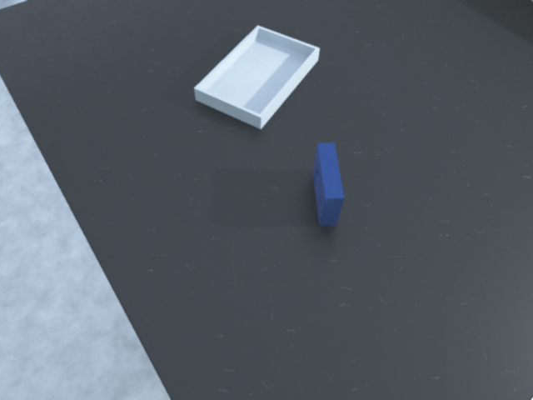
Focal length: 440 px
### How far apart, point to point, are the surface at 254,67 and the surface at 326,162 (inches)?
10.6 inches

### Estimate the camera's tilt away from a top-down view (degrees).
35 deg

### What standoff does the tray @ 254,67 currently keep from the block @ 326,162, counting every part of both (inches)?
4.3 inches

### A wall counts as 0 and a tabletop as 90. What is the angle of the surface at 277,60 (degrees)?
90 deg

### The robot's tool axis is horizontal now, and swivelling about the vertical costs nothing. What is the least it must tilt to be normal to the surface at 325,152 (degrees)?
90 deg

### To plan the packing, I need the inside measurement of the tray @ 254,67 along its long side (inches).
6.9 inches

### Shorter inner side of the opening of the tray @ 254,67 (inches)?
4.3 inches

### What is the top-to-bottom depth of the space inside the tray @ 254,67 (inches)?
0.8 inches

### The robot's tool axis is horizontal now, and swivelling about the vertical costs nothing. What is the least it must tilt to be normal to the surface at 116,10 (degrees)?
90 deg

